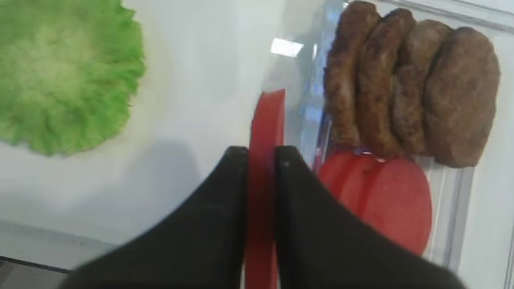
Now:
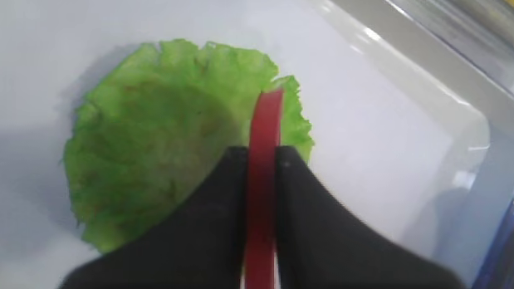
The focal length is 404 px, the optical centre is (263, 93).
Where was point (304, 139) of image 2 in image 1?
[131, 24]
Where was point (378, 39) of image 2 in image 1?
out of view
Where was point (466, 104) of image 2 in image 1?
out of view
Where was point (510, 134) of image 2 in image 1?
out of view
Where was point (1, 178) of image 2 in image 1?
out of view
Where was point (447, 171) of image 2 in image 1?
[290, 19]
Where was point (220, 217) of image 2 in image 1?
on the gripper
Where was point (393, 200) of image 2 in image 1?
[246, 56]
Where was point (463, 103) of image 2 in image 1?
out of view
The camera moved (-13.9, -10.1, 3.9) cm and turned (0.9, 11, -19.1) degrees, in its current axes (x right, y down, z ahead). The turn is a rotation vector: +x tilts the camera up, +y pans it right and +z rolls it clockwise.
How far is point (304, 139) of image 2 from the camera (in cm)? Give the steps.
In image 1: (131, 24)
Lens distortion: small
With the camera's turn undone = (131, 24) rotated by (-0.9, -11, 19.1) degrees = (73, -31)
Disparity in x = 73 - 304 = -231 px
Pixels from centre = 73 - 263 = -190 px
Depth = (focal length * move right - pixels from centre * move ahead) / disparity = (404 * (-13.9) - (-190) * 3.9) / (-231) = (-5615.6 - (-741)) / (-231) = -4874.6 / (-231) = 21.1 cm
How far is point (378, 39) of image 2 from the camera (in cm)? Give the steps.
In image 1: out of view, so can't triangulate
Estimated depth: about 25.1 cm
